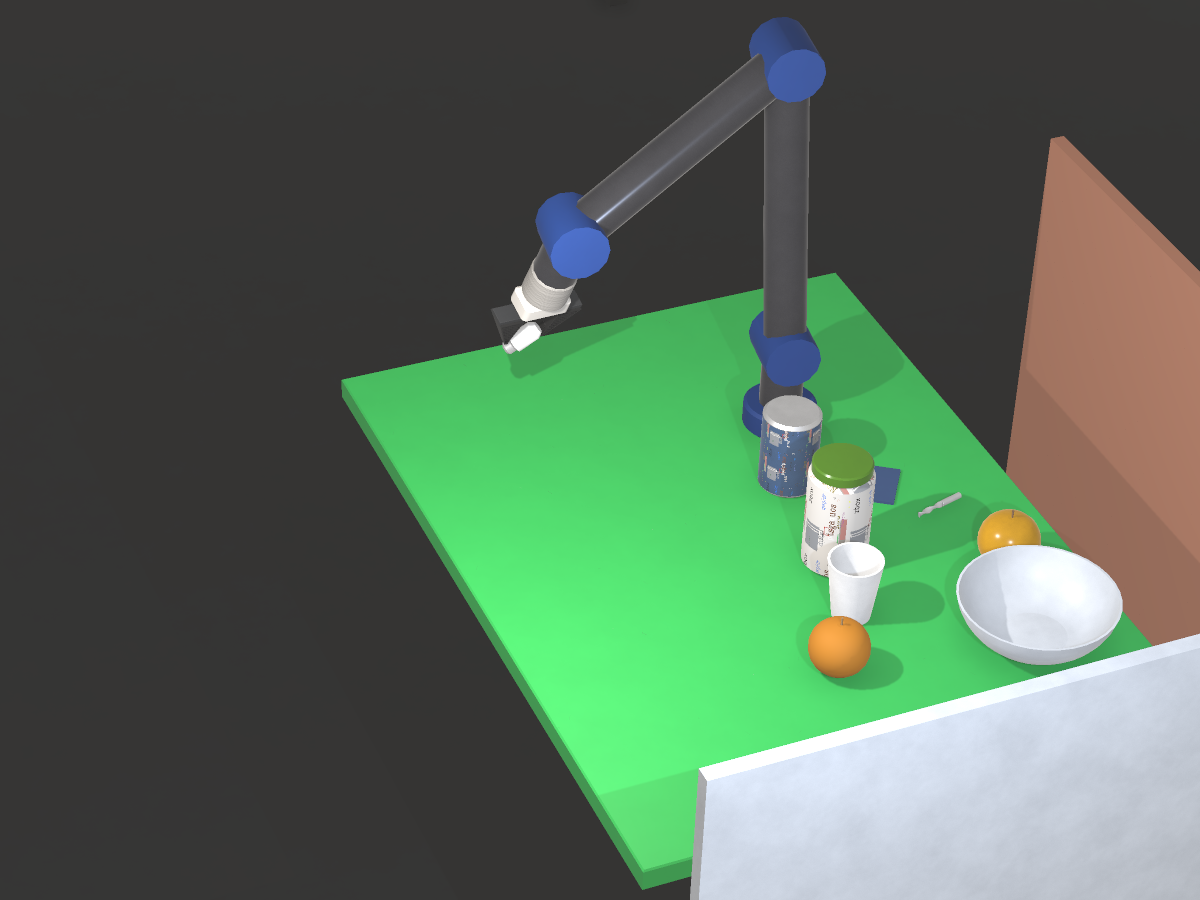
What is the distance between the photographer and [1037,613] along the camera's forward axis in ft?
12.79

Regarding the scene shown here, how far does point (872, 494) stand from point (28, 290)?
89.01 inches

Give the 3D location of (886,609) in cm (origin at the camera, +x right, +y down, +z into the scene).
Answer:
(34.2, 19.0, 390.1)

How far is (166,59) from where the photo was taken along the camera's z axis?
249.73 inches

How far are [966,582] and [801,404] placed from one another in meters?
0.33

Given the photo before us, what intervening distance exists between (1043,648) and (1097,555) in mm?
823

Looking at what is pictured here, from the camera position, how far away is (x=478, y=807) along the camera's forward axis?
4.69 metres

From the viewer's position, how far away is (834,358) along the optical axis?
14.149 feet

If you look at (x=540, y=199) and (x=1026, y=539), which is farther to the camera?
(x=540, y=199)

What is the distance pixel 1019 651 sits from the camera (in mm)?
3765

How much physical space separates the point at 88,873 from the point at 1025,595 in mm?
1443

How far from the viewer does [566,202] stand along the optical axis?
384.3cm

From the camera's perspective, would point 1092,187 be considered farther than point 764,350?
Yes

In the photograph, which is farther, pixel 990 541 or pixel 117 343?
pixel 117 343

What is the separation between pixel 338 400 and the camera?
17.938 ft

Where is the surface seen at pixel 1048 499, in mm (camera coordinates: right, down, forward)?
(651, 72, 4748)

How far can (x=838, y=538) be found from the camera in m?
3.90
